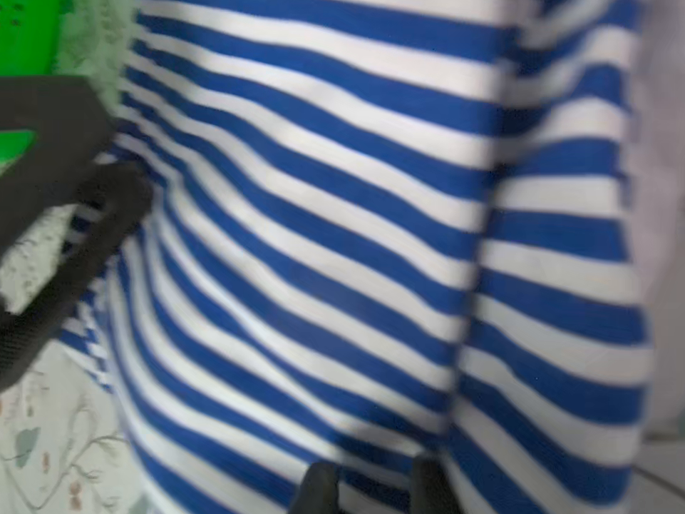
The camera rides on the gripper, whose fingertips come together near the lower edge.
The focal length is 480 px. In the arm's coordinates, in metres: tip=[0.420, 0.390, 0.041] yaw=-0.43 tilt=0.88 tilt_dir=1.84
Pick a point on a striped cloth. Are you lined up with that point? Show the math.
Striped cloth: pixel (368, 292)
Where the gripper would land if lowered vertically: (370, 490)
Gap right in the image ≈ 0.002 m
Gap up in the image ≈ 0.036 m
Image right, in the arm's axes = (cos(yaw), sin(yaw)) = (cos(-0.43), sin(-0.43)) = (0.909, -0.417)
Image up, in the arm's axes = (-sin(yaw), cos(yaw)) = (0.417, 0.909)
Move = gap right × image right + gap up × image up = 0.002 × (0.909, -0.417) + 0.036 × (0.417, 0.909) = (0.017, 0.032) m
New position = tip + move = (0.420, 0.390) + (0.017, 0.032) = (0.437, 0.422) m
Length of the move = √(0.017² + 0.032²) = 0.036 m
Lined up (within 0.02 m)? 0.036 ≥ 0.02, so no
